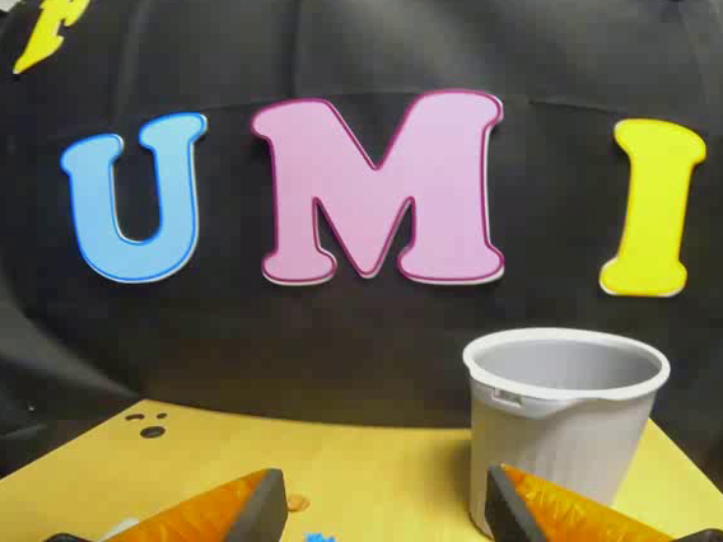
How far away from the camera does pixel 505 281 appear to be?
1.982ft

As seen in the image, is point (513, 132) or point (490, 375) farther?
point (513, 132)

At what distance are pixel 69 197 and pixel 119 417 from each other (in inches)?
21.72

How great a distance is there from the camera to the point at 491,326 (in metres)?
0.627

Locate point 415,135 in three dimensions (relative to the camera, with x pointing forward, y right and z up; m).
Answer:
(0.571, 0.078, 0.229)

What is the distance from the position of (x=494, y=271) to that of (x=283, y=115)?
43.2 centimetres

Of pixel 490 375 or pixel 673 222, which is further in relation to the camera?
pixel 673 222

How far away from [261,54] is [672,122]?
2.286 feet

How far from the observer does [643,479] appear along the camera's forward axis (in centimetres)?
42.0

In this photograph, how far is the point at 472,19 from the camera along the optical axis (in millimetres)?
518

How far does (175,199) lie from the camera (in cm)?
64.9

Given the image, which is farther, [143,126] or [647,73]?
[143,126]

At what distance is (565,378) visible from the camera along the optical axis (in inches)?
18.89

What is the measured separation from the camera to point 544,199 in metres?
0.564

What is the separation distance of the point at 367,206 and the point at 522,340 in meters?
0.314

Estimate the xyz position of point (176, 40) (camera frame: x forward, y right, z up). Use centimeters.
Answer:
(60.3, -36.0, 50.7)

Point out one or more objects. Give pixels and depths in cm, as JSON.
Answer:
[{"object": "tabletop", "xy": [383, 453], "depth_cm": 61.9}]

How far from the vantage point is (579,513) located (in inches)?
3.48
